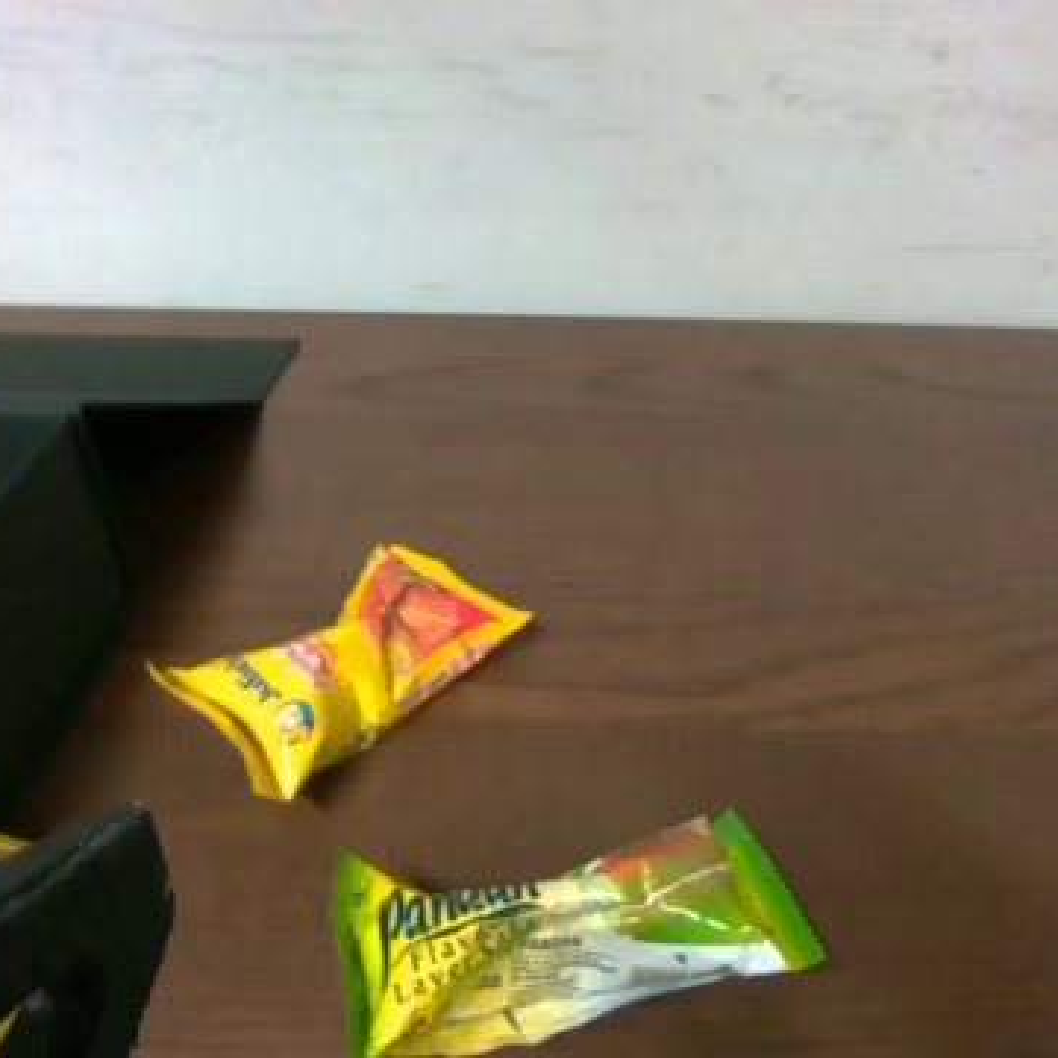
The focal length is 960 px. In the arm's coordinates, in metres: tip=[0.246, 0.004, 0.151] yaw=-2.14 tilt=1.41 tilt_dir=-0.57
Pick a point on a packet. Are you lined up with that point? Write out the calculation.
Packet: pixel (559, 927)
Going straight down, the gripper lands: below the image
Error right in the image ~ -0.013 m
Error up in the image ~ 0.088 m
Image right, in the arm's axes = (cos(yaw), sin(yaw)) = (cos(-2.14), sin(-2.14)) = (-0.539, -0.842)
Image up, in the arm's axes = (-sin(yaw), cos(yaw)) = (0.842, -0.539)
Move = error right * image right + error up * image up = -0.013 * (-0.539, -0.842) + 0.088 * (0.842, -0.539) = (0.081, -0.036) m
Goal = tip + move = (0.246, 0.004) + (0.081, -0.036) = (0.327, -0.032) m
Length of the move = sqrt(0.081**2 + (-0.036)**2) = 0.089 m
Lined up (within 0.02 m)? 0.089 >= 0.02, so no
